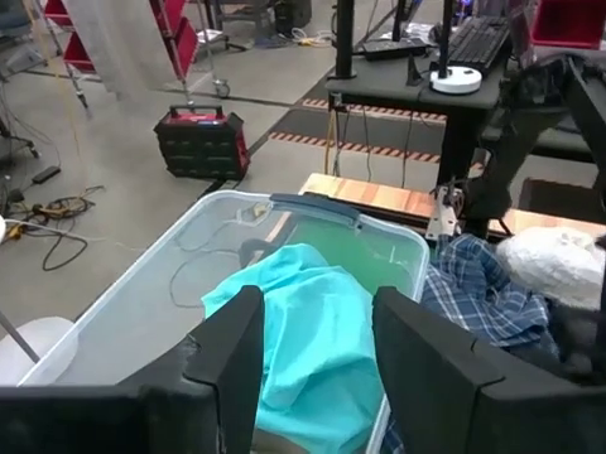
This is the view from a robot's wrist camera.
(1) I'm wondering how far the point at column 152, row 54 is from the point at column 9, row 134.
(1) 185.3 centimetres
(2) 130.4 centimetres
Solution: (2) 130.4 centimetres
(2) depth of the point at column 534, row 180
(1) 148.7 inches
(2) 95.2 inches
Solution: (2) 95.2 inches
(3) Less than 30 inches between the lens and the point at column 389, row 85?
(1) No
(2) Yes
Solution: (1) No
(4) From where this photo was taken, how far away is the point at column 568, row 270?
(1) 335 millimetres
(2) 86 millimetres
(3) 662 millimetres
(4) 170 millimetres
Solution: (3) 662 millimetres
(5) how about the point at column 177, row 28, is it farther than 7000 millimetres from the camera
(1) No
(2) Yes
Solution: (1) No
